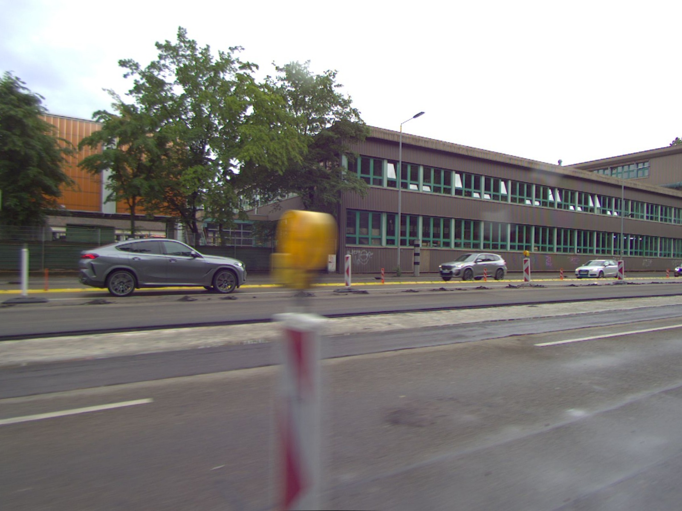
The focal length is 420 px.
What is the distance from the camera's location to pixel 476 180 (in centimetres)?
3781

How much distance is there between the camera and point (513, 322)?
8761 mm

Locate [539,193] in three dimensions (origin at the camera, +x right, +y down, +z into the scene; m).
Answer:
(19.84, -5.89, 42.32)

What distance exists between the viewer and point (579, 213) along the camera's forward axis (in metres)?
45.6

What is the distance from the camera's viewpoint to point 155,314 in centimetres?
772

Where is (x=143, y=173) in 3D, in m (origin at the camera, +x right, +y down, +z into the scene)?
(-10.97, -4.38, 23.05)

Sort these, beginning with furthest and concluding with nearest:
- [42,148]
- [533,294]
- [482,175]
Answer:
[482,175]
[42,148]
[533,294]

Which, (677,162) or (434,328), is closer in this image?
(434,328)

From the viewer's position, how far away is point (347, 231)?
1202 inches

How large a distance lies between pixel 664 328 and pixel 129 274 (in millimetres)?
12740

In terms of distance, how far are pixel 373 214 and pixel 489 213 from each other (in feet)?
40.0

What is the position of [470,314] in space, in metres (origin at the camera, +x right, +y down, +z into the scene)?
(2.94, 1.28, 9.56)

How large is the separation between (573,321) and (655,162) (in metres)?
67.4

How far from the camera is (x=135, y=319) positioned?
752 centimetres

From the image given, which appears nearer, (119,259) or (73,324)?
(73,324)

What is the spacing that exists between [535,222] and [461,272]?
21.9m

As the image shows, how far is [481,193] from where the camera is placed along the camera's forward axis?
1494 inches

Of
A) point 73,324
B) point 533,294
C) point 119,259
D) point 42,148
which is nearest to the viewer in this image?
point 73,324

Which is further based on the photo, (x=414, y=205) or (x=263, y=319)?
(x=414, y=205)

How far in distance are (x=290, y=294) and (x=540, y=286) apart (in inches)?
414

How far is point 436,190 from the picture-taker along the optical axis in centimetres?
3513

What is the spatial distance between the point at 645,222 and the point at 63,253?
62.0 m

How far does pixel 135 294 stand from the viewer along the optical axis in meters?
9.84
